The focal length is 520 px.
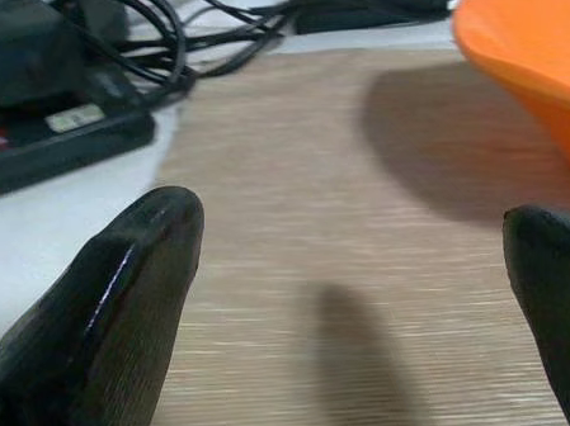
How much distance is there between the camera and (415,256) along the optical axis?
0.179 meters

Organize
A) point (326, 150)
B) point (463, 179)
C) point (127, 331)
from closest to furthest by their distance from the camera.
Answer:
point (127, 331)
point (463, 179)
point (326, 150)

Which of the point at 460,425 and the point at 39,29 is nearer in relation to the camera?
the point at 460,425

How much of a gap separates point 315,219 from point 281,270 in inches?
1.22

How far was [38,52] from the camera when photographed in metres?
0.222

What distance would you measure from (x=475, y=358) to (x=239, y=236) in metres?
0.096

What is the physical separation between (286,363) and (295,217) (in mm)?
70

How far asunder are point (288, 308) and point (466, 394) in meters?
0.059

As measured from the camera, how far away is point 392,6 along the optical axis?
41.3cm

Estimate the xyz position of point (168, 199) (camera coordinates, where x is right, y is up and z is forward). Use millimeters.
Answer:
(-21, 2, 94)

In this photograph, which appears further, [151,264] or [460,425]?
[460,425]

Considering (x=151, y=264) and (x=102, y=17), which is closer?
(x=151, y=264)

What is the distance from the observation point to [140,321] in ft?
0.238

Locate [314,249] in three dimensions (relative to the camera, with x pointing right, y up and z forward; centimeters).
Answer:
(1.1, -1.3, 18.9)

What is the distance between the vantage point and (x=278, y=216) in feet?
0.683

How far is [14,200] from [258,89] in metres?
0.151

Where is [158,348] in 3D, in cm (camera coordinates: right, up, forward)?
(-1.9, -2.1, 8.2)

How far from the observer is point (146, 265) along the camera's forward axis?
0.074 m

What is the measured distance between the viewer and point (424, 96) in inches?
11.26

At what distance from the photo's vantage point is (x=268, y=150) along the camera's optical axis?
25.4 centimetres

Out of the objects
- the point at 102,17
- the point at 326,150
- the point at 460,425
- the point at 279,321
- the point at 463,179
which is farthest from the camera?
the point at 102,17

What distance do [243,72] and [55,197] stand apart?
0.510ft

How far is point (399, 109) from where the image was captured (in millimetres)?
276
